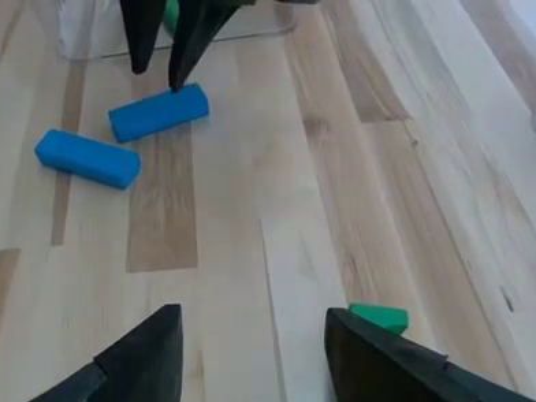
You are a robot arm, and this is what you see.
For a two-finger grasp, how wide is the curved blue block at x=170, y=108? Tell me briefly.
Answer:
Around 1.1 inches across.
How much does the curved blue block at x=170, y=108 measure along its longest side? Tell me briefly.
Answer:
Roughly 3.0 inches.
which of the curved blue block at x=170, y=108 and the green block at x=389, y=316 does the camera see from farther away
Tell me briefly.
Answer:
The curved blue block is further.
